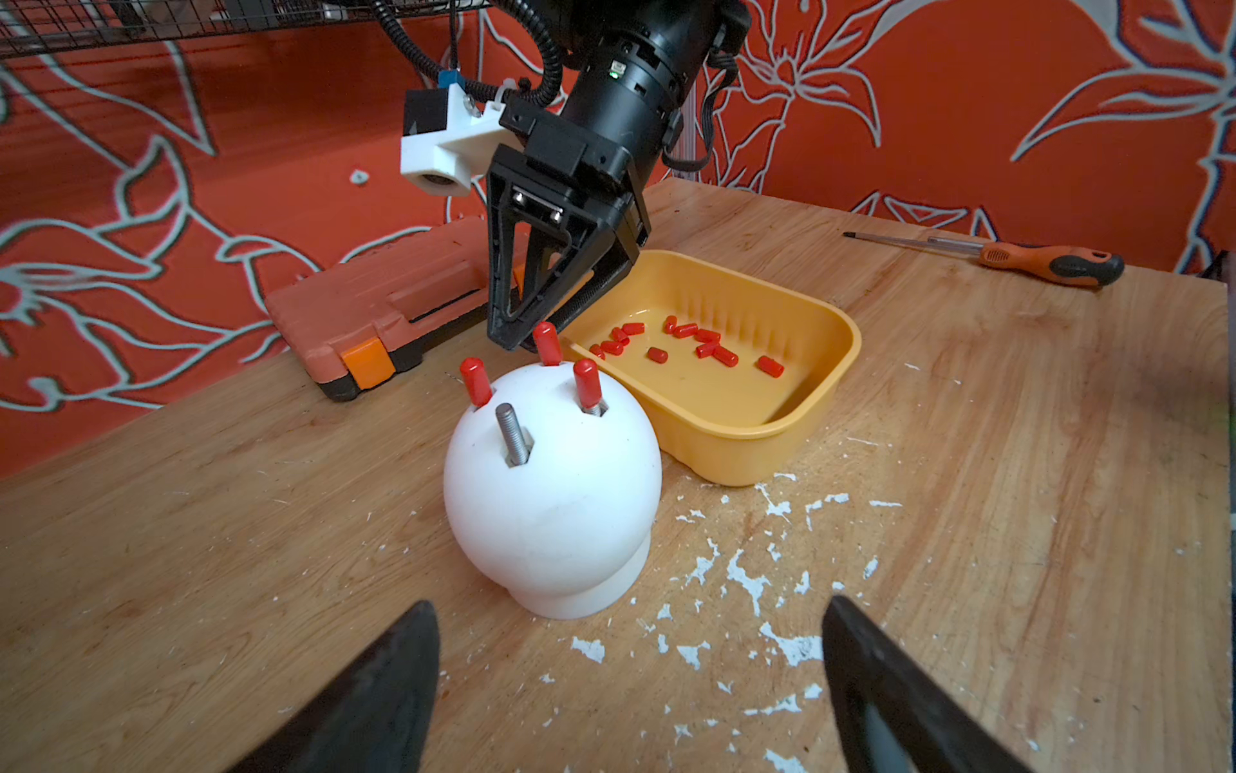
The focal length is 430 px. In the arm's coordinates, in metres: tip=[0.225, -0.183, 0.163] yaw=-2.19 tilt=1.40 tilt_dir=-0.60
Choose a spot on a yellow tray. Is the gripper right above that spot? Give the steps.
Yellow tray: pixel (821, 396)
Where the gripper would land: below the image
Offset right in the image ≈ 0.111 m
Offset up in the image ≈ 0.159 m
Image right, in the arm's axes = (cos(yaw), sin(yaw)) = (cos(-2.19), sin(-2.19)) = (-0.580, -0.814)
Image up, in the arm's axes = (-sin(yaw), cos(yaw)) = (0.814, -0.580)
Move = offset right · image right + offset up · image up = 0.111 · (-0.580, -0.814) + 0.159 · (0.814, -0.580) = (0.065, -0.183) m
Target = tip + move = (0.225, -0.183) + (0.065, -0.183) = (0.290, -0.366) m
Length of the move = √(0.065² + (-0.183)²) = 0.194 m
Lined up (within 0.02 m)? 0.194 ≥ 0.02, so no
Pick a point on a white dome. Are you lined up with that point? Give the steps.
White dome: pixel (554, 522)
Where the gripper would land: below the image
Offset right in the image ≈ -0.037 m
Offset up in the image ≈ 0.068 m
Image right, in the arm's axes = (cos(yaw), sin(yaw)) = (cos(-2.19), sin(-2.19)) = (-0.580, -0.814)
Image up, in the arm's axes = (-sin(yaw), cos(yaw)) = (0.814, -0.580)
Move = offset right · image right + offset up · image up = -0.037 · (-0.580, -0.814) + 0.068 · (0.814, -0.580) = (0.077, -0.009) m
Target = tip + move = (0.225, -0.183) + (0.077, -0.009) = (0.302, -0.192) m
Length of the move = √(0.077² + (-0.009)²) = 0.078 m
Lined up (within 0.02 m)? 0.078 ≥ 0.02, so no
